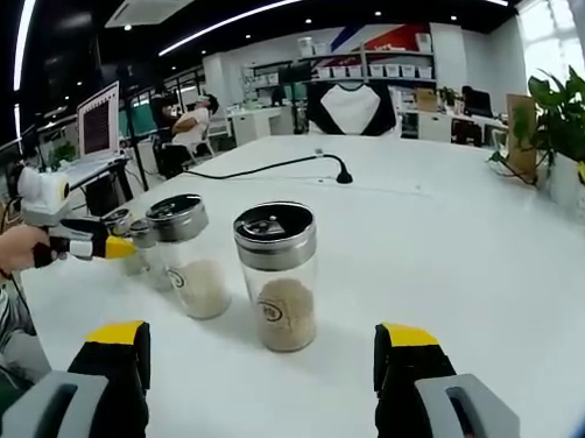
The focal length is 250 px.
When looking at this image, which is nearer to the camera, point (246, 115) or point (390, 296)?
point (390, 296)

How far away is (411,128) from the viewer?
2612 mm

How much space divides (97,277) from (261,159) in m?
0.61

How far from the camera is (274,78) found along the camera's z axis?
15.863ft

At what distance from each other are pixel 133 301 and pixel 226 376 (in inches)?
6.62

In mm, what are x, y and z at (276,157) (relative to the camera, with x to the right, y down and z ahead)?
(-49, -198, 779)

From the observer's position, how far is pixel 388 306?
0.748 feet

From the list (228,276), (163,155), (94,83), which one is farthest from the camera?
(163,155)

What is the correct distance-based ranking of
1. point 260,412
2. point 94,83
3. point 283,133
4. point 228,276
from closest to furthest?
point 260,412, point 228,276, point 94,83, point 283,133

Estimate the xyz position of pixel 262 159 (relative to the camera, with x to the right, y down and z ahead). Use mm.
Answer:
(-96, -198, 788)

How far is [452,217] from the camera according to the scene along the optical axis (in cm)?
36.3

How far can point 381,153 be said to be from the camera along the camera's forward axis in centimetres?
74.5

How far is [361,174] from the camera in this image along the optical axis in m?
0.57

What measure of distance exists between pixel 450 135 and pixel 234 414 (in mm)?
2851

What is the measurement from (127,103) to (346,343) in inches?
79.61

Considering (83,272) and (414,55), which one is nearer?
(83,272)

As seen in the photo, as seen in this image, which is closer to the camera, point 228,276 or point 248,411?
point 248,411

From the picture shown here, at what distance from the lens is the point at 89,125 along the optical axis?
1.965 ft

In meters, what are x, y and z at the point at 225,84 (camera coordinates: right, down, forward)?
(-1.585, -3.371, 5.305)

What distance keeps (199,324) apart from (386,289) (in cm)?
20.2

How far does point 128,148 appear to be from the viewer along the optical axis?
5.452 feet

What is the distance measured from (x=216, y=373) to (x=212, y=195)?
43.2 centimetres

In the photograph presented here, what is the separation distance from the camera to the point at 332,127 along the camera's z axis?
1196 millimetres
